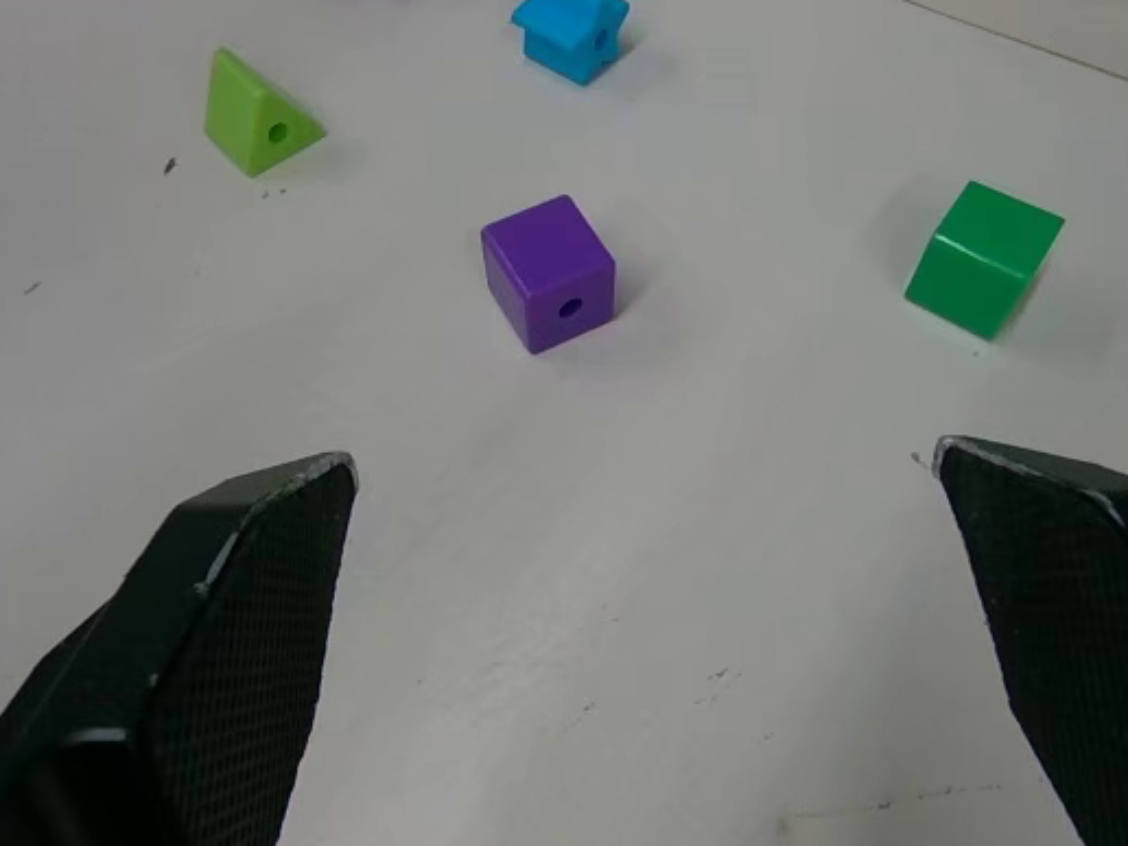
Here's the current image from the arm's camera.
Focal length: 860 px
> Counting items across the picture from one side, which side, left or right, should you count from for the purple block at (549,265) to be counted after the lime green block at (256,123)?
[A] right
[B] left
B
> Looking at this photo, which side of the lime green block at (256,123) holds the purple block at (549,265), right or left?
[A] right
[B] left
A
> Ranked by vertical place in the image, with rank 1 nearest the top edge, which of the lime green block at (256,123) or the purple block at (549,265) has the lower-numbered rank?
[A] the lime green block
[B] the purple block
A
